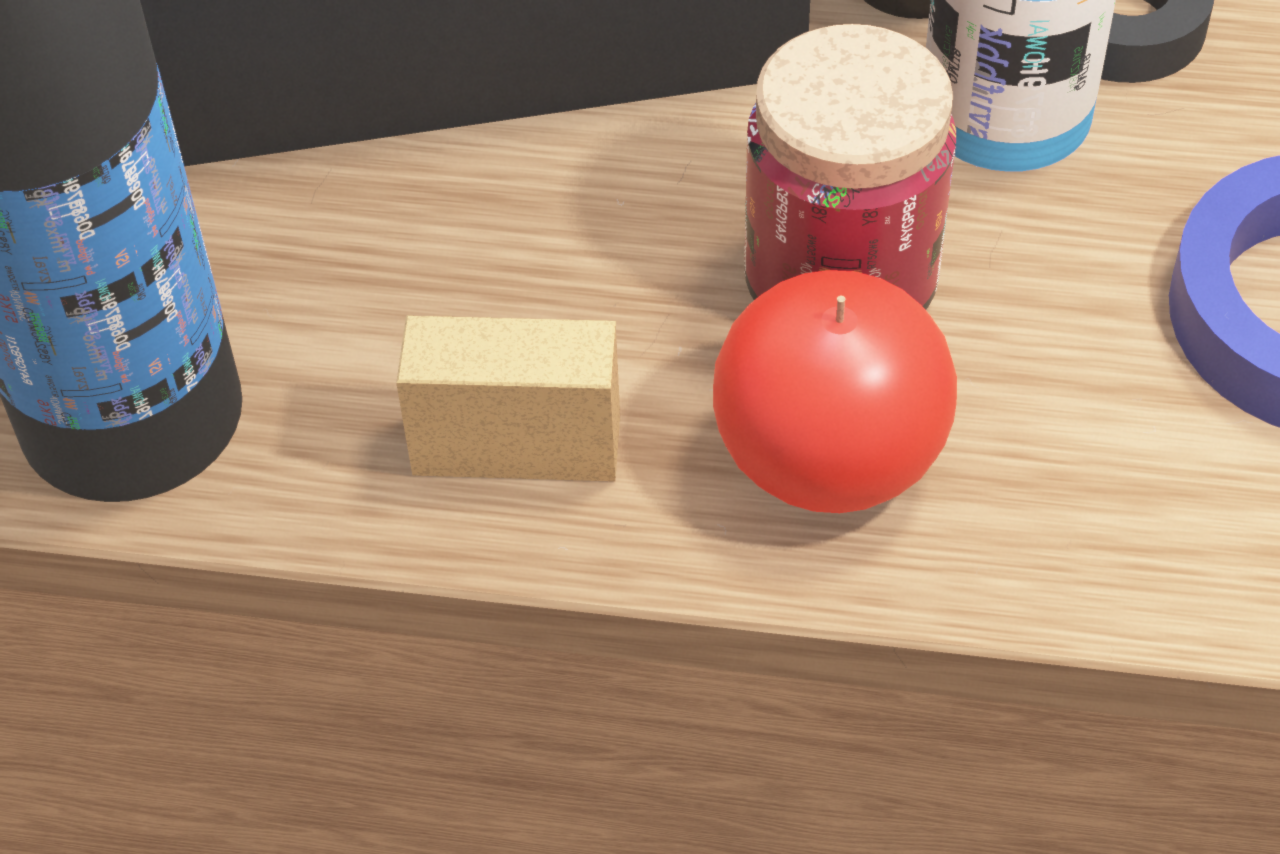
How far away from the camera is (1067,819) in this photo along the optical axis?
157.3 cm

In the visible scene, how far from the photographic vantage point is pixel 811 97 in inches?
28.80

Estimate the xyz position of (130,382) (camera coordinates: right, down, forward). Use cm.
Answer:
(-15.8, -1.4, 71.3)

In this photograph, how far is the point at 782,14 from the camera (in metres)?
0.842

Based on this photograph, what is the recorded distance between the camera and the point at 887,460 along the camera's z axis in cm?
70.6

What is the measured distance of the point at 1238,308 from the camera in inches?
30.17

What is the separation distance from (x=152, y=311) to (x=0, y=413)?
0.113 meters

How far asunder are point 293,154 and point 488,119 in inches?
2.88

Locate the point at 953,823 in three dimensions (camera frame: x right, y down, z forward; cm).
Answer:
(21.4, 27.1, 157.3)

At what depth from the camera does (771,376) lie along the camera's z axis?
0.704 metres

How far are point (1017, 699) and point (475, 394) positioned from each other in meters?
0.198

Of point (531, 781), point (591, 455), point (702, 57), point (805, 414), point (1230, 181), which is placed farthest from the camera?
point (531, 781)

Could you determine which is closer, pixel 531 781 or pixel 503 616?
pixel 503 616

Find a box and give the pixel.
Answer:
[510,397]

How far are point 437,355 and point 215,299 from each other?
76 millimetres

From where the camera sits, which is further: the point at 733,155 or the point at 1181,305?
the point at 733,155

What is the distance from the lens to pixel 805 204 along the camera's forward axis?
28.88 inches

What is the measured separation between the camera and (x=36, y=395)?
71.7cm
